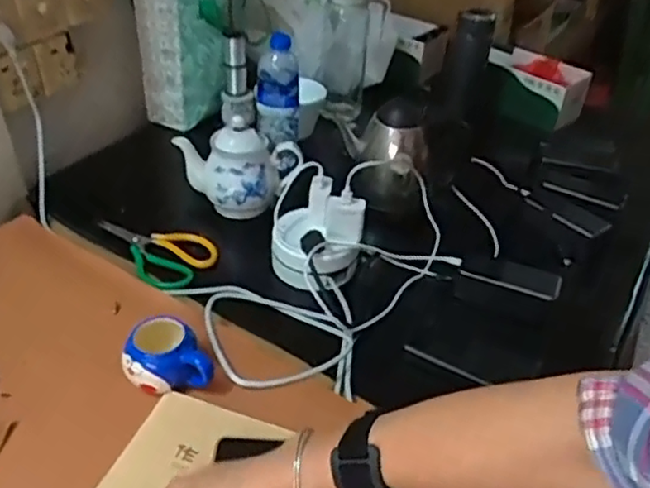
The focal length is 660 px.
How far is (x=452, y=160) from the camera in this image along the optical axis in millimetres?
1199

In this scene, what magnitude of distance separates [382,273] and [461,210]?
0.21 m

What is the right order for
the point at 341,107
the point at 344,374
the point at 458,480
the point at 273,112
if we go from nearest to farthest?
the point at 458,480 → the point at 344,374 → the point at 273,112 → the point at 341,107

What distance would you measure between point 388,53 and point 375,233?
0.70 metres

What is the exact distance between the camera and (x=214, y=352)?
0.76 meters

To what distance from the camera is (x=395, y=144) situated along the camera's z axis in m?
1.13

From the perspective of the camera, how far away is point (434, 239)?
1049 millimetres

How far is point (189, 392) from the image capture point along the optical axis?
0.72m

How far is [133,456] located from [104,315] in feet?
0.72

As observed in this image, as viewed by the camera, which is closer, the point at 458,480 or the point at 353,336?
the point at 458,480

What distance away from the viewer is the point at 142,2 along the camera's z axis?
4.064 ft

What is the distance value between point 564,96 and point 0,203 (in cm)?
111.3

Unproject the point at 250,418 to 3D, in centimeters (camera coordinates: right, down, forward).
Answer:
(-7.8, 18.2, 69.4)

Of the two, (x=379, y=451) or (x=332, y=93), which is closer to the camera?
(x=379, y=451)

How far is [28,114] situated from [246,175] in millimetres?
364

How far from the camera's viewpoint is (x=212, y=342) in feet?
2.60

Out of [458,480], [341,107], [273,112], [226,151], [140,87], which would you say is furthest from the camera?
[341,107]

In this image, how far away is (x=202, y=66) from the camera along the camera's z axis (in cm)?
132.9

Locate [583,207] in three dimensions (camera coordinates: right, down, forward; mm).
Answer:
(431, -61, 1102)

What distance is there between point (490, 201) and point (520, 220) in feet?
0.22

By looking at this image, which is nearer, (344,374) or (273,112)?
(344,374)

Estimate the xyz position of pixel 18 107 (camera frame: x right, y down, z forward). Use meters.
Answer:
(-0.483, -0.214, 1.043)

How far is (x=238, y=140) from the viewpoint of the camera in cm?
104.6
